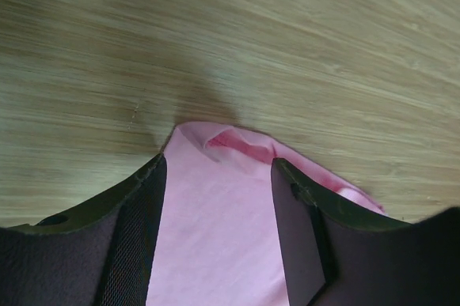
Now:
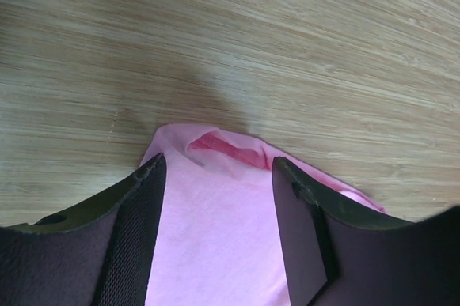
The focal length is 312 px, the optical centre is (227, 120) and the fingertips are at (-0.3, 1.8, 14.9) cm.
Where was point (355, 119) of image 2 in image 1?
[359, 118]
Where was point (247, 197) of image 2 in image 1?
[256, 192]
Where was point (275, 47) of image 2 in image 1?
[288, 46]
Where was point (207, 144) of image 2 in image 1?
[222, 141]
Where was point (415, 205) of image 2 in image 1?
[410, 203]
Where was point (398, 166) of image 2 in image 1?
[396, 164]
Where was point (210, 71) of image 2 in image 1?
[226, 67]
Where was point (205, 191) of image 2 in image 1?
[218, 186]
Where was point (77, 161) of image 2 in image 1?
[98, 150]
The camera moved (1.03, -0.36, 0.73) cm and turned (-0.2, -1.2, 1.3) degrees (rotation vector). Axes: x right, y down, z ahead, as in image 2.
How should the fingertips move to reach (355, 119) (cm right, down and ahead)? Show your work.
Match in image 1: (359, 118)
Lens distortion: small
With the camera's turn undone = (359, 118) rotated by (0.2, 1.2, -1.3) degrees = (367, 114)
Disparity in x = 367 - 355 = 12 px
Pixels from centre = 367 - 227 = 140 px
Depth = (focal length * move right - pixels from centre * move ahead) / disparity = (312 * 1.03 - 140 * 0.73) / 12 = (321.36 - 102.2) / 12 = 219.16 / 12 = 18.3 cm
Right of the camera = (x - centre x) * depth / focal length = (355 - 227) * 18.3 / 312 = 7.5 cm
Down from the camera = (y - centre y) * depth / focal length = (119 - 120) * 18.3 / 312 = -0.1 cm
From the fingertips = (right, down, depth) - fingertips = (7.5, -0.1, 18.3) - (-0.3, 1.8, 14.9) = (7.8, -1.9, 3.4) cm
Would closing now pinch that exact spot? no
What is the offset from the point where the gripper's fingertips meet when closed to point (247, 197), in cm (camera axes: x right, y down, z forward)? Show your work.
Match in image 1: (256, 192)
Lens distortion: small
With the camera's turn undone = (256, 192) rotated by (0.2, 1.2, -1.3) degrees = (264, 190)
Disparity in x = 264 - 247 = 17 px
Pixels from centre = 264 - 227 = 37 px
Depth = (focal length * move right - pixels from centre * move ahead) / disparity = (312 * 1.03 - 37 * 0.73) / 17 = (321.36 - 27.01) / 17 = 294.35 / 17 = 17.3 cm
Right of the camera = (x - centre x) * depth / focal length = (247 - 227) * 17.3 / 312 = 1.1 cm
Down from the camera = (y - centre y) * depth / focal length = (197 - 120) * 17.3 / 312 = 4.3 cm
From the fingertips = (right, down, depth) - fingertips = (1.1, 4.3, 17.3) - (-0.3, 1.8, 14.9) = (1.4, 2.5, 2.4) cm
Would closing now pinch that exact spot? no
